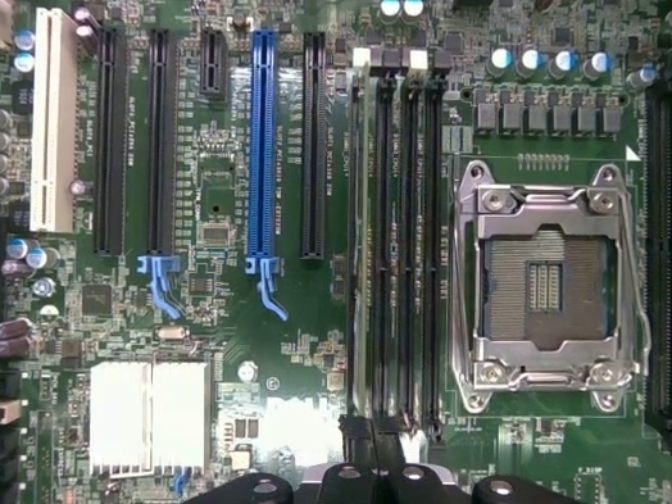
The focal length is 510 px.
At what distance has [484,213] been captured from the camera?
8.04 inches

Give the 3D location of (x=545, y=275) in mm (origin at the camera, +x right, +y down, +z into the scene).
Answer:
(87, 10, 206)

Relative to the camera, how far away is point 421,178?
8.16 inches

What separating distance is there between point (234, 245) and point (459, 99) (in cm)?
11.2

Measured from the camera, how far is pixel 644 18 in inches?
8.29

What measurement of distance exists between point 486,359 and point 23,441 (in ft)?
0.627

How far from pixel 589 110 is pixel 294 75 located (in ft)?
0.403

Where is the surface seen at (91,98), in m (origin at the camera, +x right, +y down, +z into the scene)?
(-0.101, -0.064, 0.208)

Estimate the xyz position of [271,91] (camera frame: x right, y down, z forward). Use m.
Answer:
(-0.026, -0.065, 0.204)

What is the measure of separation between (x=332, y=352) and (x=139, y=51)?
14.8cm

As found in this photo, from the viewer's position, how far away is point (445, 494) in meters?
0.092

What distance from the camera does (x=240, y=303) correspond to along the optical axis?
20.8 centimetres

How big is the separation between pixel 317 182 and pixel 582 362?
0.131 meters

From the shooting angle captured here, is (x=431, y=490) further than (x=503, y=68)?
No

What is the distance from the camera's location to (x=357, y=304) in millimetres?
207

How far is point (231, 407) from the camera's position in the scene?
0.207 m

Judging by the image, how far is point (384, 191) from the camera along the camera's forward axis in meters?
0.207

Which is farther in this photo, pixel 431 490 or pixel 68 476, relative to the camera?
pixel 68 476

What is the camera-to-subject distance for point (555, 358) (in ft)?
0.669

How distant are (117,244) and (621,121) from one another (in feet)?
0.711
